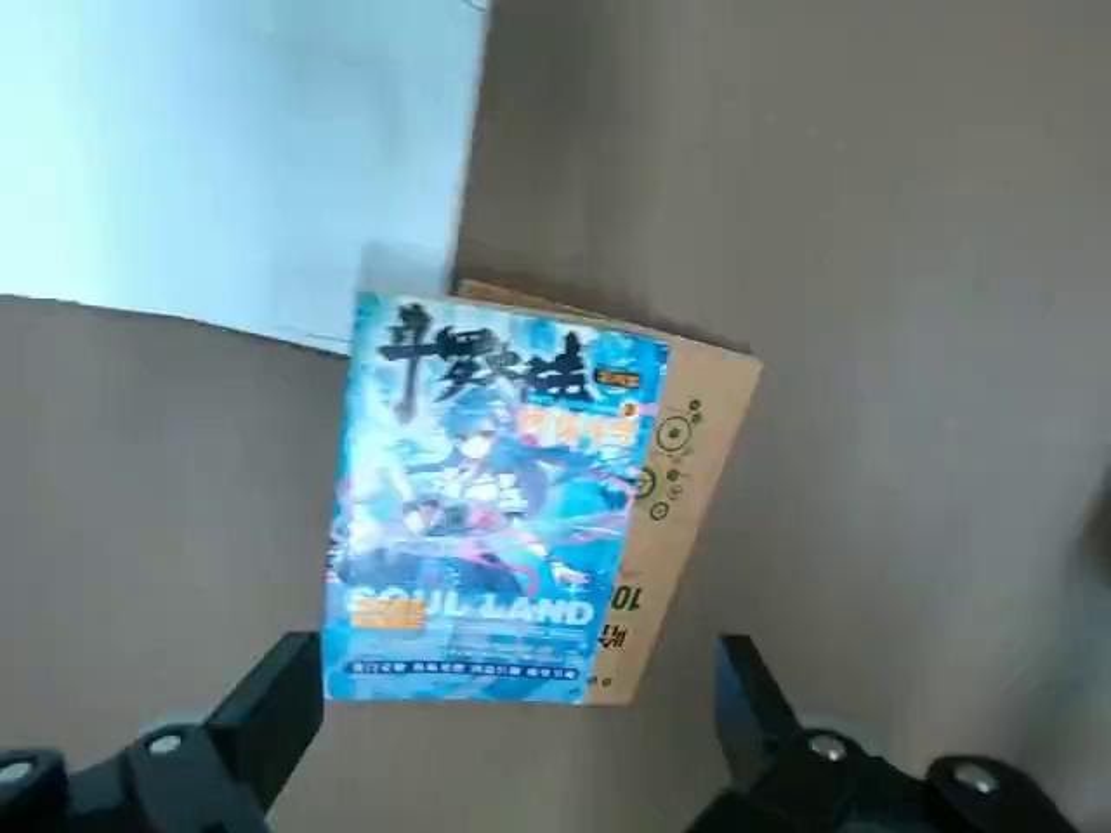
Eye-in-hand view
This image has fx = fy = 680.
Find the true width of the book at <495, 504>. 14.2 cm.
